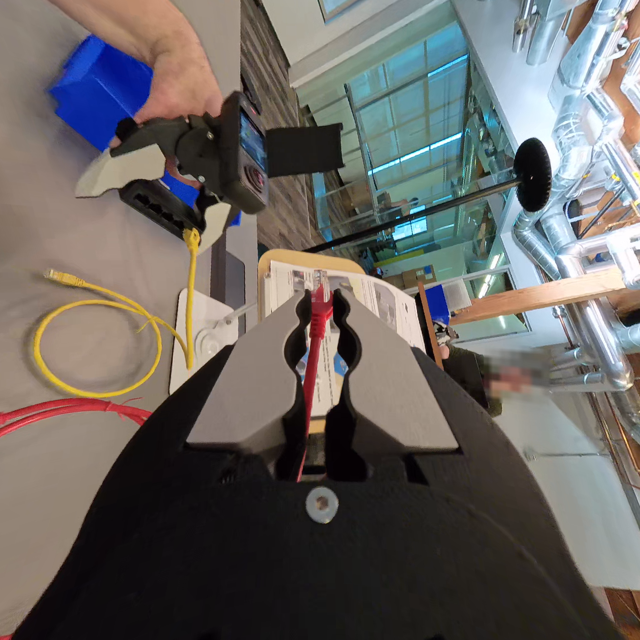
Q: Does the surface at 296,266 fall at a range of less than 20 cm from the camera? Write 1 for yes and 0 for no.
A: 0
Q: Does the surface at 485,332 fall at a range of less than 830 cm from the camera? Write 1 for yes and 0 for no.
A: 1
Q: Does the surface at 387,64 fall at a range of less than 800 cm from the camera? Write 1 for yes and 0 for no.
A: 1
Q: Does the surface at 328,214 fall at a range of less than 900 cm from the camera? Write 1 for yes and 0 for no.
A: 1
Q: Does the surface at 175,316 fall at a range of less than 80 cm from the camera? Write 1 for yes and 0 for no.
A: 1
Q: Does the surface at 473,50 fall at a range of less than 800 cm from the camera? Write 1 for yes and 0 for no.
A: 1
